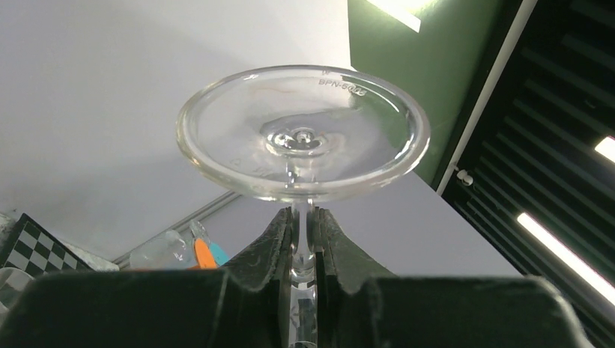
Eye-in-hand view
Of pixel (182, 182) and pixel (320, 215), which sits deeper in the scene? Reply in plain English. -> pixel (182, 182)
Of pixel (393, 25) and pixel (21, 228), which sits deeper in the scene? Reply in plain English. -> pixel (393, 25)
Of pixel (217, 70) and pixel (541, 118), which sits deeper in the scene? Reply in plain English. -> pixel (541, 118)
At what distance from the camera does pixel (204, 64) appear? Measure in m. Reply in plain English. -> It's about 0.723 m away.
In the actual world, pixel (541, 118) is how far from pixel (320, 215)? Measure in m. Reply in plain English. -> Around 2.205 m, point to point.
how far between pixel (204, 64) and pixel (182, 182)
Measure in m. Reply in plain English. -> Looks like 0.363 m.
